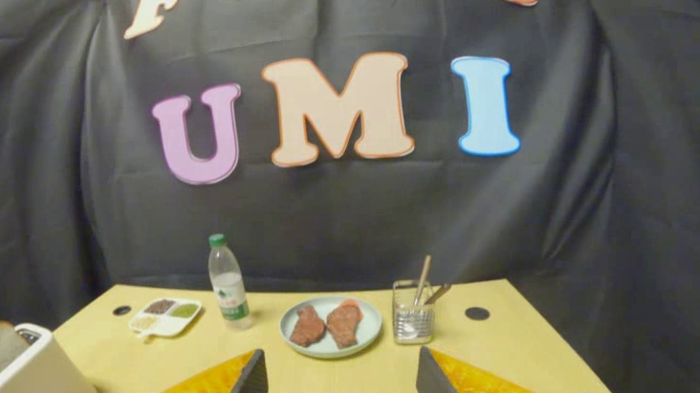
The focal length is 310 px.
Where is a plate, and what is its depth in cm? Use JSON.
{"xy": [321, 349], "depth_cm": 55.3}
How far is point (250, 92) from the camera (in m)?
0.719
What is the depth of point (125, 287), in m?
0.822
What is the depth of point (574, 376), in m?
0.387
